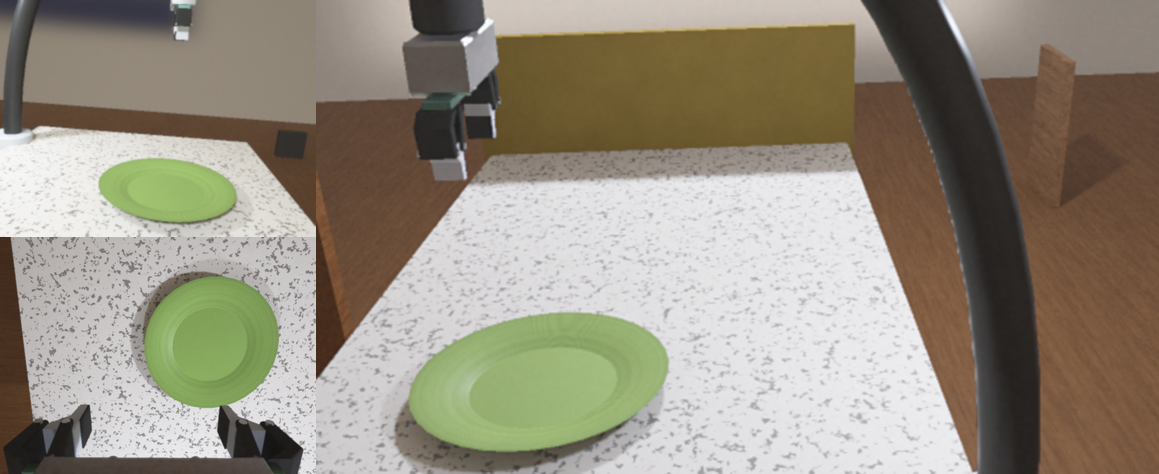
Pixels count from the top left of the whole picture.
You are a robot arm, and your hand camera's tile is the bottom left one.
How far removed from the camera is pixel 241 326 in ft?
1.293

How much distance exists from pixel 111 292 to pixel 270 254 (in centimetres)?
27.6

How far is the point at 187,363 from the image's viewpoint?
0.411 meters

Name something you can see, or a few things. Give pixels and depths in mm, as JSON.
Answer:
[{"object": "plate", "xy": [211, 342], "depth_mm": 401}]

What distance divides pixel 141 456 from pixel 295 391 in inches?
13.45

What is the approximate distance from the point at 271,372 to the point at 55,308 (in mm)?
417

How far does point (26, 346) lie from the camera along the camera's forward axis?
40.3 cm

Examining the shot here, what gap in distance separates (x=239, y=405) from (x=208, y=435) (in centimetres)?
9.0

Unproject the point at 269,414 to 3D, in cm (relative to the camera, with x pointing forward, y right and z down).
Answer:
(44.7, 22.7, 12.0)

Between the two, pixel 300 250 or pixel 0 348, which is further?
pixel 0 348

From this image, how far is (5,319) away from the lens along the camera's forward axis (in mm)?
1221

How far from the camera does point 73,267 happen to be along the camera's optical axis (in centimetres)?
36.8

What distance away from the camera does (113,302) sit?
1.260 feet

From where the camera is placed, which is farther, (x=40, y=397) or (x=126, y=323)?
(x=40, y=397)

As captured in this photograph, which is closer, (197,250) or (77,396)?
(197,250)

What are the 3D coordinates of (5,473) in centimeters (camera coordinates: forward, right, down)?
(149.2, -104.2, 80.6)

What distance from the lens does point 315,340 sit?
407 millimetres

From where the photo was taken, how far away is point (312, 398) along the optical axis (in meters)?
0.439
